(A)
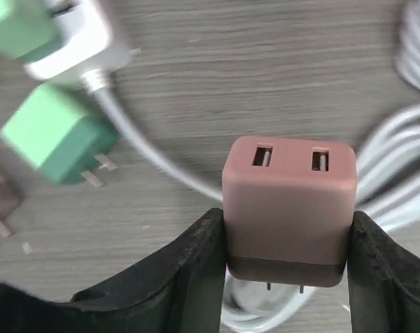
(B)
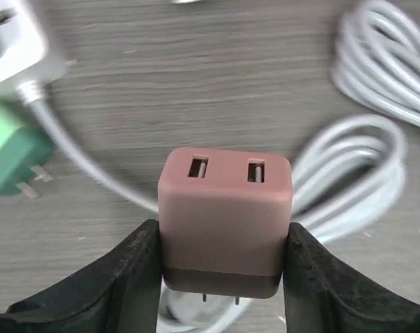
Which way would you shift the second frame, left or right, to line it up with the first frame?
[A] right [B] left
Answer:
[A] right
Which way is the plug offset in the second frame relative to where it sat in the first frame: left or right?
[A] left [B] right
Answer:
[A] left
